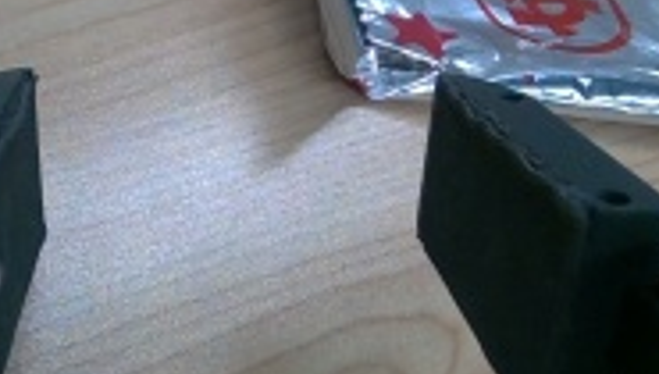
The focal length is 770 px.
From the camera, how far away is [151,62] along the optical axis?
5.32 inches

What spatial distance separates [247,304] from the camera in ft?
0.40

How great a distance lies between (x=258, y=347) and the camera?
0.12m

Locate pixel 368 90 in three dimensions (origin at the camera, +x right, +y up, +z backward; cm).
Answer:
(0.7, 1.9, -15.1)

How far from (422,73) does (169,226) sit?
0.06m

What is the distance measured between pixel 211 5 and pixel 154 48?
17 millimetres

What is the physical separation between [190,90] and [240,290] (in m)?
0.04

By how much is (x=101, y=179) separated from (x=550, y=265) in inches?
2.82

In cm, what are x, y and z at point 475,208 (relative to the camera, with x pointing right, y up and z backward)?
(1.6, -0.2, -9.2)

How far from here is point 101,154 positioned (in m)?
0.12

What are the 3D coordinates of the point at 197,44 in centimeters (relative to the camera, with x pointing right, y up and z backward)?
(-2.5, 2.7, -14.1)

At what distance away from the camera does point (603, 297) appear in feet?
0.25

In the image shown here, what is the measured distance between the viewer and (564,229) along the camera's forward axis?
7.7cm

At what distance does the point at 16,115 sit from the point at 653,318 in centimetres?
6.8

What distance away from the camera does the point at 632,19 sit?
7.21 inches

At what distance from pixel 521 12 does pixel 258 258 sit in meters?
0.09

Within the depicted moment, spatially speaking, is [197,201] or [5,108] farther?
[197,201]

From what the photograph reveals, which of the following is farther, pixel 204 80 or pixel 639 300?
pixel 204 80

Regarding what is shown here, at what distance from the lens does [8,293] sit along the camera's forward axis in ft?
0.27

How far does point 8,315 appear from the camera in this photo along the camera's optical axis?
0.267 feet
